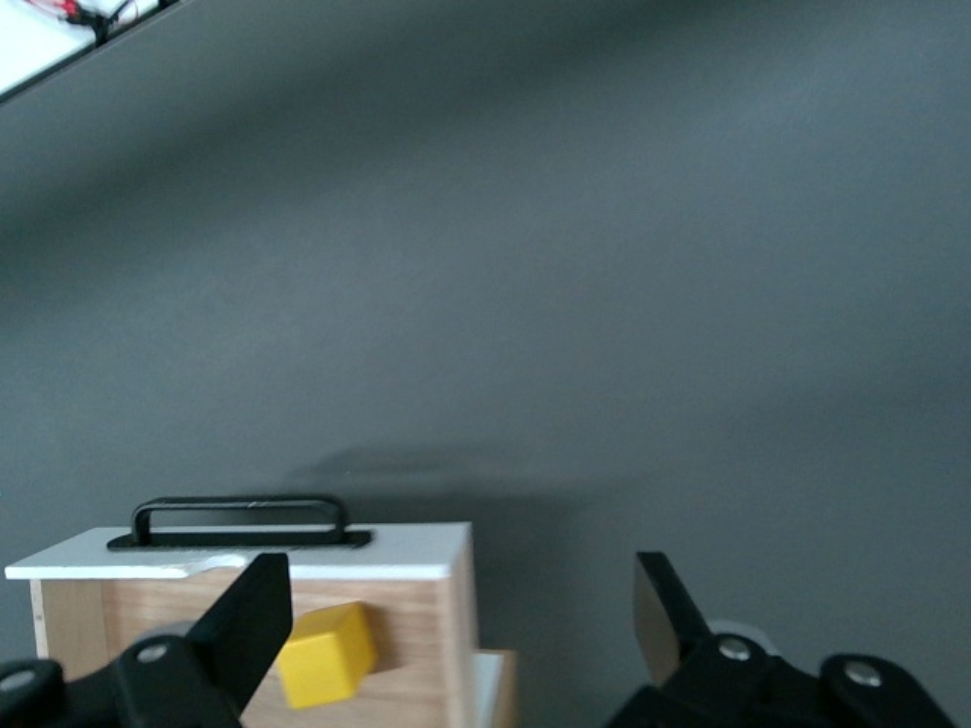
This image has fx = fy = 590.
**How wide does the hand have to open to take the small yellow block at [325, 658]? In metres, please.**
0.067 metres.

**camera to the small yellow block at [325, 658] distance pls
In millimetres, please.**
402 millimetres.

